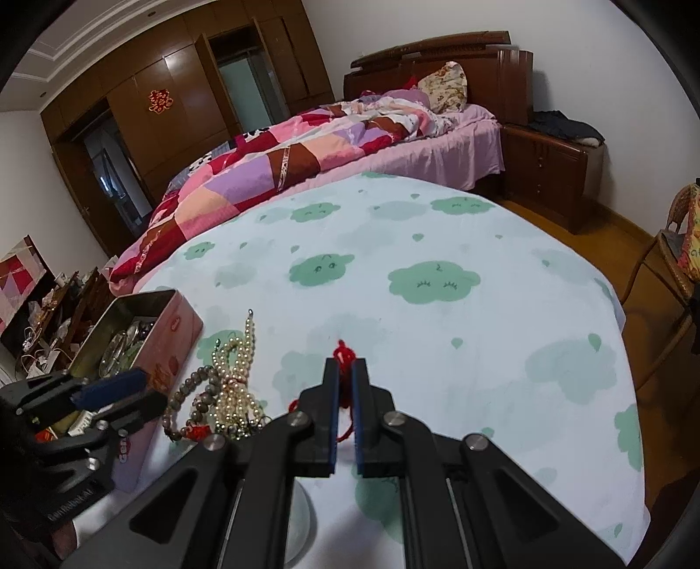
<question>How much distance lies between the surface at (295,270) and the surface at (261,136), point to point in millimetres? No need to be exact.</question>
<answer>~1161 millimetres</answer>
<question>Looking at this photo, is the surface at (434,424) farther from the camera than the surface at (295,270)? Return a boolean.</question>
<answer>false</answer>
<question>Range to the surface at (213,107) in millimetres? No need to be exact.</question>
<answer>~2270 millimetres</answer>
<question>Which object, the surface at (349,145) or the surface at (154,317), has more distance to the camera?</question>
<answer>the surface at (349,145)</answer>
